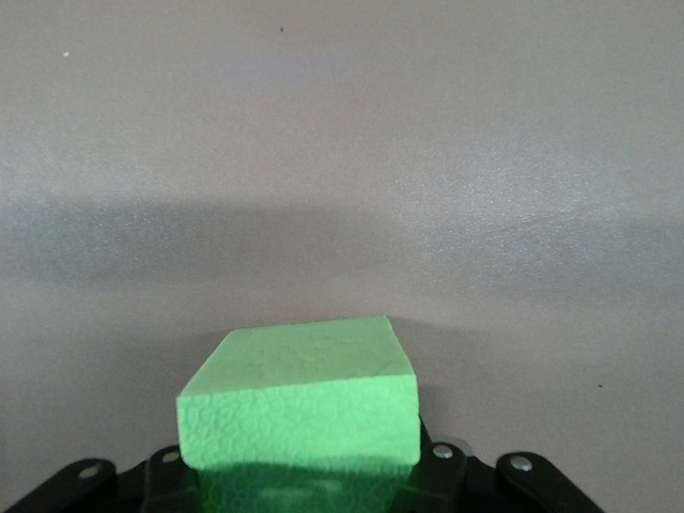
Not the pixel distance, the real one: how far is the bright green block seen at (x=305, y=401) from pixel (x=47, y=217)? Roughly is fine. 0.13 metres
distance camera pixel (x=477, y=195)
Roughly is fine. 0.16 metres
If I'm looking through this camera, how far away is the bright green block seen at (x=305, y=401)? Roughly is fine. 0.11 metres
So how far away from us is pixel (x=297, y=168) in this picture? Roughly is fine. 0.16 metres
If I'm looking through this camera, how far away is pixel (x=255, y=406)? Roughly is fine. 0.11 metres
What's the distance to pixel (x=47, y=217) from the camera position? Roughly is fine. 0.16 metres
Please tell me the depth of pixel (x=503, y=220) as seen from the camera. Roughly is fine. 0.16 metres
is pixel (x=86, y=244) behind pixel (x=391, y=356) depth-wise yes
